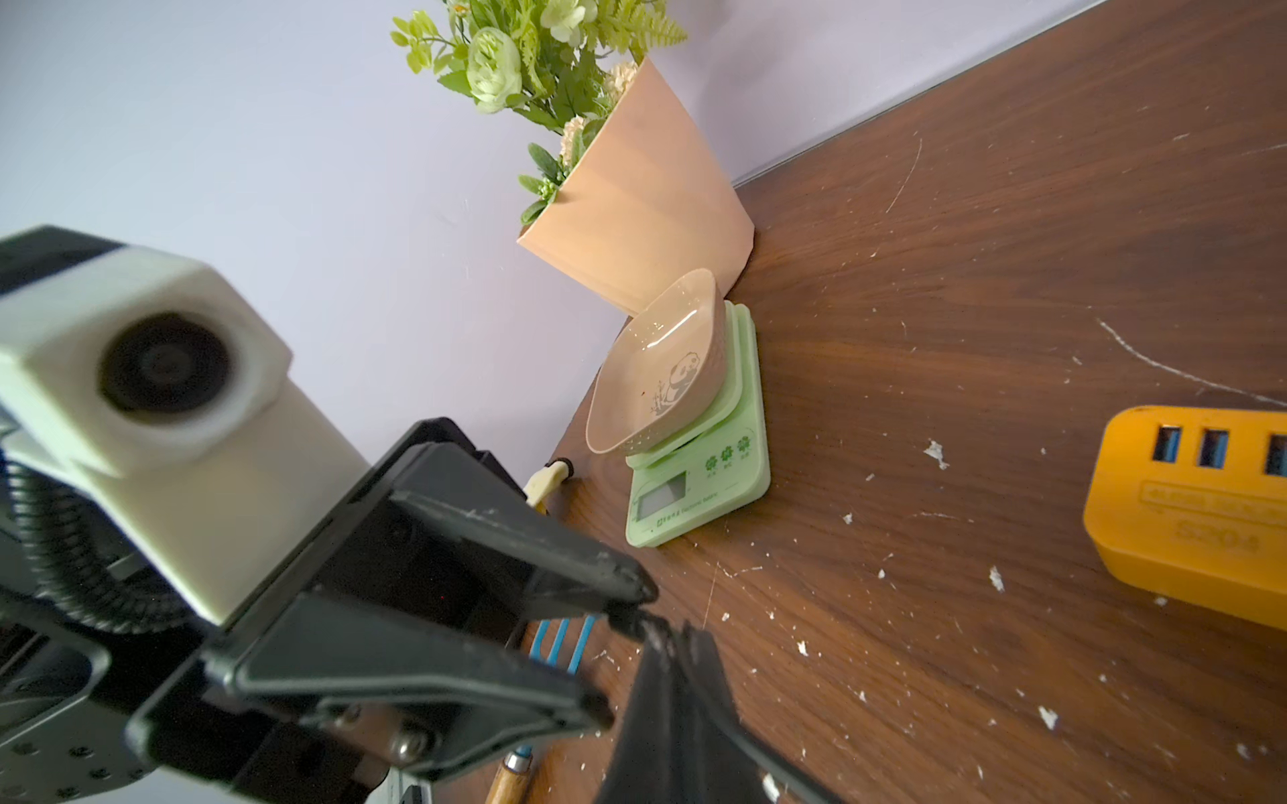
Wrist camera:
Width across the flowerpot at [645, 216], please. Answer: 0.181 metres
Checking: how far is the orange plastic power strip at [1186, 504] from my camera right now? Answer: 0.128 metres
depth from camera for the flowerpot at [645, 216] Answer: 0.393 metres
camera to the electronic scale at [704, 473] distance pls Answer: 0.317 metres
